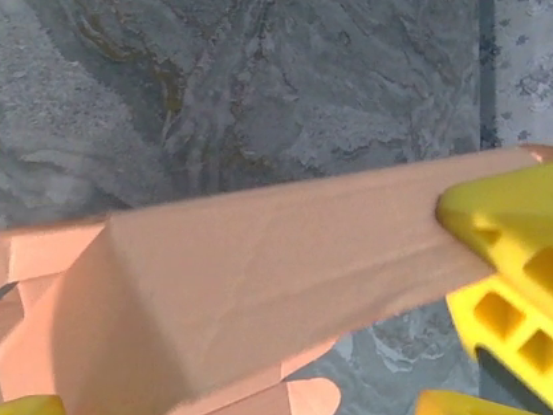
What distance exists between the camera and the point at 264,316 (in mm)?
91

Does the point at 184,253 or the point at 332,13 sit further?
the point at 332,13

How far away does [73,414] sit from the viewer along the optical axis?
0.321ft

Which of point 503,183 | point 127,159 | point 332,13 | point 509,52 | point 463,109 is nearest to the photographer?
point 503,183

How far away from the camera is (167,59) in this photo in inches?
11.75

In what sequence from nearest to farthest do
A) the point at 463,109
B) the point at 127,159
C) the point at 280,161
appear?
the point at 127,159 < the point at 280,161 < the point at 463,109

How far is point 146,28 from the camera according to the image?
0.949ft

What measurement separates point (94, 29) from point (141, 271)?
21.9 centimetres

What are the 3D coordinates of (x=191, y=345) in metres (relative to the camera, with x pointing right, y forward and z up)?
(-0.014, 0.082, -0.022)

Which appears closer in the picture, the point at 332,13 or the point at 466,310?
the point at 466,310

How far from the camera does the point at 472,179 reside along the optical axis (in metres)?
0.154

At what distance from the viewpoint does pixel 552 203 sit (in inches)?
4.66

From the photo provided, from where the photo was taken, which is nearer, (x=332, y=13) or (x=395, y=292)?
(x=395, y=292)

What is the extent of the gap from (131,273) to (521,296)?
0.090 meters

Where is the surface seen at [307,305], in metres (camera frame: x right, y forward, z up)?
(0.005, 0.097, -0.018)

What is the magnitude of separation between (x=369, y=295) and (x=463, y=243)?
0.124 ft

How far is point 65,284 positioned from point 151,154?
0.625ft

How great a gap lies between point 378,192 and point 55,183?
0.575ft

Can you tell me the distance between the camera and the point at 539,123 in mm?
628

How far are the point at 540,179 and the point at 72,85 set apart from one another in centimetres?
21.5

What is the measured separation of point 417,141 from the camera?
1.603 ft

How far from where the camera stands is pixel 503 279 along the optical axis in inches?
4.95

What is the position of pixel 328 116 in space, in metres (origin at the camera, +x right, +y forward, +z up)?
(0.038, 0.399, 0.068)
